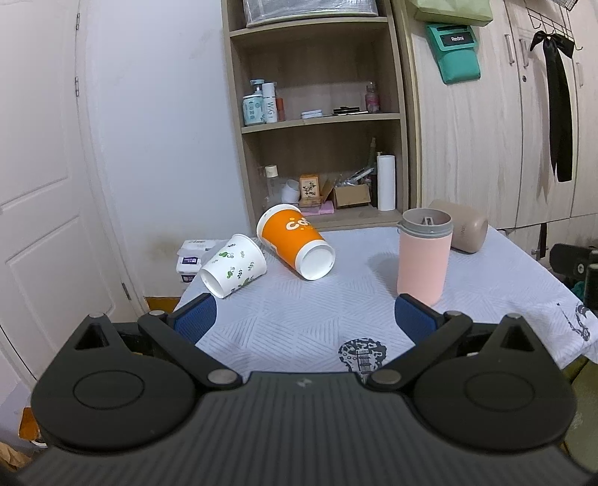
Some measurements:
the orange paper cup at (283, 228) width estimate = 3 in
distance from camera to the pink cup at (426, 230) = 11 in
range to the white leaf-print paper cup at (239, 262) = 15 in
